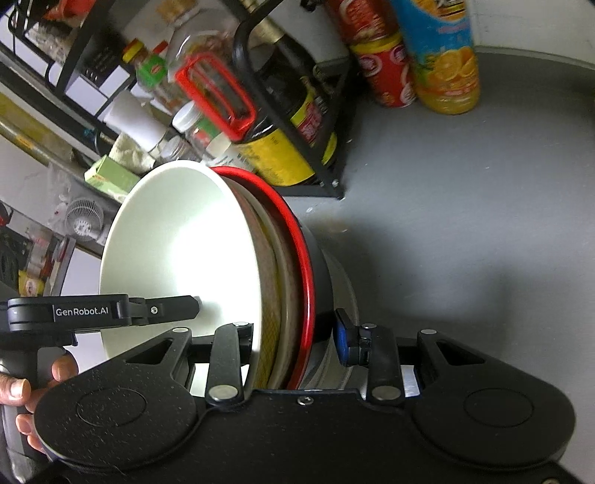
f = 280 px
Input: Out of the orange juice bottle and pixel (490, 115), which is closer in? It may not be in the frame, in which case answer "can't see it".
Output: The orange juice bottle
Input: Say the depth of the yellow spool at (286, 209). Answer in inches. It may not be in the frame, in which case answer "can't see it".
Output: can't see it
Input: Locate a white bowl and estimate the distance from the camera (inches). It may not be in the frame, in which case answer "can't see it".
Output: (179, 253), 7.1 inches
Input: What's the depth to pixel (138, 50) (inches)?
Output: 9.0 inches
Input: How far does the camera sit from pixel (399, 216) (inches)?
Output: 10.2 inches
